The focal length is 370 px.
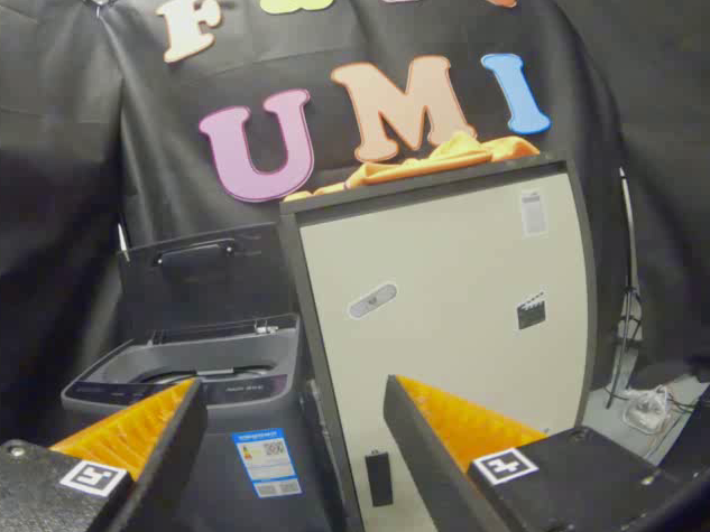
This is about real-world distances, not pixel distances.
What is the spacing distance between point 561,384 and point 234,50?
3.581ft

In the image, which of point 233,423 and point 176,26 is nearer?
point 233,423

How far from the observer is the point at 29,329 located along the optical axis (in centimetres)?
50.1

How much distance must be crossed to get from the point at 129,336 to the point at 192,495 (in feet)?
1.539

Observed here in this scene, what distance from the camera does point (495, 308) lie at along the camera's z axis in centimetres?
40.9

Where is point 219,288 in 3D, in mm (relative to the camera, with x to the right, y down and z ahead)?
(-259, 53, 673)

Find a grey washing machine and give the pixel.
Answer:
[208, 449]

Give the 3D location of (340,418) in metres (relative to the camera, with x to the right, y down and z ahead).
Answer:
(-0.011, 0.217, 0.421)

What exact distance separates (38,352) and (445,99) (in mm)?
1169

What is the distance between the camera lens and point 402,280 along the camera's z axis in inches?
15.60

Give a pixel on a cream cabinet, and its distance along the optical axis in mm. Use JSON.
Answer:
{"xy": [445, 311], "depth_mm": 405}

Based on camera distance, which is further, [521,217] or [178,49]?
[178,49]

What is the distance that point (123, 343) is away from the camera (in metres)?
0.714

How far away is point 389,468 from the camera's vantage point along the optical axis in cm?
43.6

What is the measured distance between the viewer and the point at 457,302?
0.404 m

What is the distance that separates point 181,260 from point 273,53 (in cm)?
66.1

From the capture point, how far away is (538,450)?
0.258ft

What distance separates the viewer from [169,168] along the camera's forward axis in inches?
33.21

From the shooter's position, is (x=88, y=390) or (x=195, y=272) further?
(x=195, y=272)
